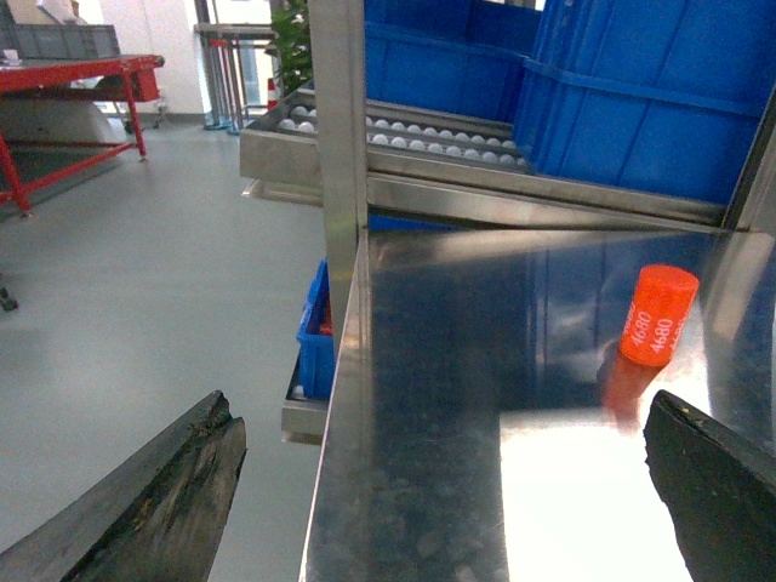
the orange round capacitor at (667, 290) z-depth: 41 cm
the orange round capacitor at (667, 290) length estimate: 9 cm
